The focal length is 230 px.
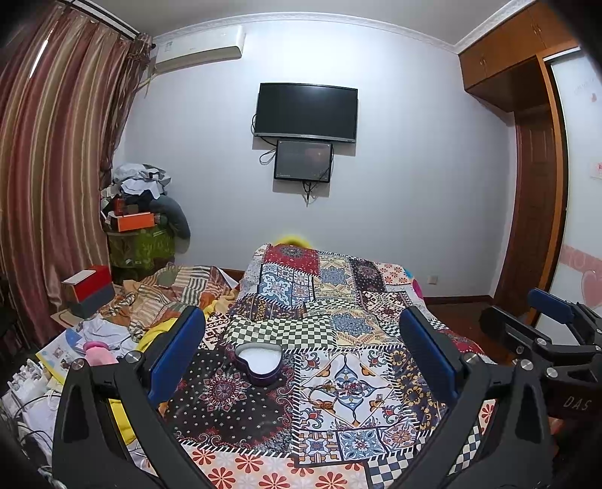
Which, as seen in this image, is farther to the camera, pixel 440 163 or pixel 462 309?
pixel 462 309

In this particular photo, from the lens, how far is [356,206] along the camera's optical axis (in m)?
1.685

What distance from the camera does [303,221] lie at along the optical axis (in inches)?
67.98

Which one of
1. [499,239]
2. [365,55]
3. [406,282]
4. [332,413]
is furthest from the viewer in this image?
[499,239]

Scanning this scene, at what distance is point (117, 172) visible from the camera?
4.342 feet

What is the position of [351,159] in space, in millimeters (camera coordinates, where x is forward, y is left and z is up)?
(1601, -366, 609)

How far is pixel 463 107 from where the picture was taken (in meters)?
1.439

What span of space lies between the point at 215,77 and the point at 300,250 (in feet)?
5.338

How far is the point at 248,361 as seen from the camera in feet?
1.310

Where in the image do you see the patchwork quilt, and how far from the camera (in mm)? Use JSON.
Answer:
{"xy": [339, 380], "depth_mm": 396}

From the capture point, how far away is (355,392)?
36.8 centimetres

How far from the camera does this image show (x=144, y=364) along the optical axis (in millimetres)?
61

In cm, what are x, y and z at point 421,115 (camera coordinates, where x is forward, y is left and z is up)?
(148.8, -96.9, 103.2)

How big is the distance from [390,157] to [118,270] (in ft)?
7.552

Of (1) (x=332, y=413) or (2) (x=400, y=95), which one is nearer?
(1) (x=332, y=413)

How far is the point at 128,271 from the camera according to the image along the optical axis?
4.594 feet

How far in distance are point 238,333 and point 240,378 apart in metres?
0.123

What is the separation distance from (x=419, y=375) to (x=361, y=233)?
1440 millimetres
